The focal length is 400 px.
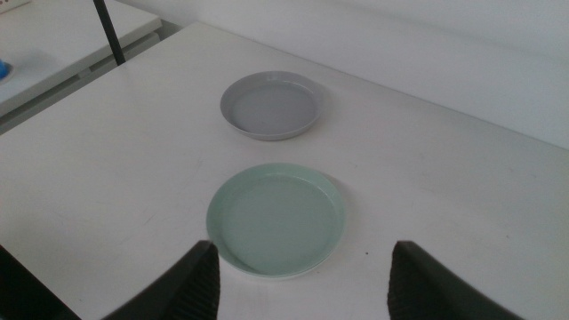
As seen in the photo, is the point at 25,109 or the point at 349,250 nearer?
the point at 349,250

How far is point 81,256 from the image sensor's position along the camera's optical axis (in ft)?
1.728

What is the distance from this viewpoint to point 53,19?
1004mm

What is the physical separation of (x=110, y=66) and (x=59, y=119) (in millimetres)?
248

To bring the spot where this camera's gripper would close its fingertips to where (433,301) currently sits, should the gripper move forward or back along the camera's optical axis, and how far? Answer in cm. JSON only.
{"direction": "back", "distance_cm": 3.1}

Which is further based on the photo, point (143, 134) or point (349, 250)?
point (143, 134)

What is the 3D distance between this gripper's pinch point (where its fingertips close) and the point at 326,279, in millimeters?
382

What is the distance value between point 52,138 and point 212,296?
0.704 m

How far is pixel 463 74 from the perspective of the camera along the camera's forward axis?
2.136 feet

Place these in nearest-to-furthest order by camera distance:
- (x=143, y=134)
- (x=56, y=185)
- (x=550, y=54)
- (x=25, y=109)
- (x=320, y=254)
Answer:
(x=320, y=254)
(x=550, y=54)
(x=56, y=185)
(x=143, y=134)
(x=25, y=109)

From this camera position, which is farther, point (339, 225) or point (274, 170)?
point (274, 170)

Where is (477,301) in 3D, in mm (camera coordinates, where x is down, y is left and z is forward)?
(28, -40, 82)

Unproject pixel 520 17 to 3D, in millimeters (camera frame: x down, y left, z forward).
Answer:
(-200, -333, 554)

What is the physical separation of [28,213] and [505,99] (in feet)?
2.429

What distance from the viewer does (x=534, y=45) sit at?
0.565 meters

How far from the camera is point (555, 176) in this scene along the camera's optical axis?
0.570 meters

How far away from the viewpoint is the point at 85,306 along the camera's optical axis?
47.7 centimetres

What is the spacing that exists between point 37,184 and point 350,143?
0.491 metres

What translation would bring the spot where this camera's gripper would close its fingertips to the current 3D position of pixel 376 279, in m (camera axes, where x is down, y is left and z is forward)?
(0.107, -0.109, 0.358)

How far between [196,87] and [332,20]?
285 mm

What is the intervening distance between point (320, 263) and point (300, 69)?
44.3cm

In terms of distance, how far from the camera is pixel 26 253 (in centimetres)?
53.4

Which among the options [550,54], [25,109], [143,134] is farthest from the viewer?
[25,109]

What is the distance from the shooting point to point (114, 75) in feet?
2.702

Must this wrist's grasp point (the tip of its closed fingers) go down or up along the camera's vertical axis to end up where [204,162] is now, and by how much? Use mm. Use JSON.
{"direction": "up", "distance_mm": 32}

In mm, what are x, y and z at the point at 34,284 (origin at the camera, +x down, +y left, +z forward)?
(155, 308, 509)

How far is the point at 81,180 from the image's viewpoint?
24.59 inches
